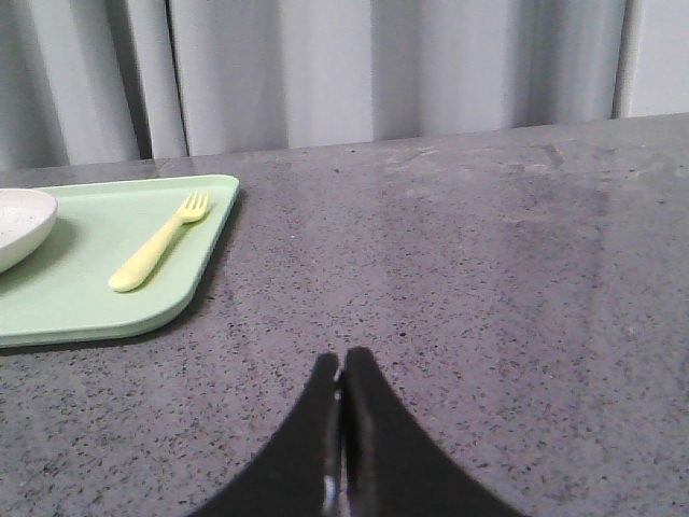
Could you figure out which of the point at [296, 18] and the point at [191, 448] is farther away? Tell me briefly.
That's the point at [296, 18].

Depth-wise, which is further back, the point at [331, 242] or the point at [24, 486]? Tell me briefly.
That's the point at [331, 242].

If I'm looking through this camera, how far away is the point at [264, 267]? Give it in m. Tell me briefly.
Depth: 0.364 m.

Find the distance between the point at [271, 396] and the camera. Give it in m. Tell me briefly.
I'd say 0.244 m.

